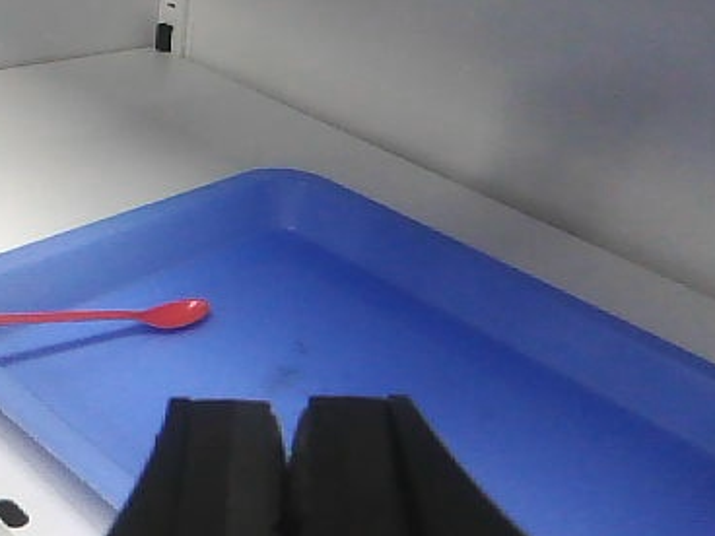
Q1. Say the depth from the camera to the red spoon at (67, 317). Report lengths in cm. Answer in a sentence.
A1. The red spoon at (67, 317) has a depth from the camera of 42 cm.

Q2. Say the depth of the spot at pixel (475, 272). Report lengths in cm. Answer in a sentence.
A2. The spot at pixel (475, 272) has a depth from the camera of 50 cm.

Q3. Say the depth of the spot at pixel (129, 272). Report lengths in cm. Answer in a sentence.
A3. The spot at pixel (129, 272) has a depth from the camera of 47 cm.

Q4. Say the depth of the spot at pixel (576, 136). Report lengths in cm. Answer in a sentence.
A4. The spot at pixel (576, 136) has a depth from the camera of 61 cm.

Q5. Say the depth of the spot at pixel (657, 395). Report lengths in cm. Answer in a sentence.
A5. The spot at pixel (657, 395) has a depth from the camera of 45 cm.

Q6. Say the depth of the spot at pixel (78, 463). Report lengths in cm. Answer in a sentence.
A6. The spot at pixel (78, 463) has a depth from the camera of 33 cm.

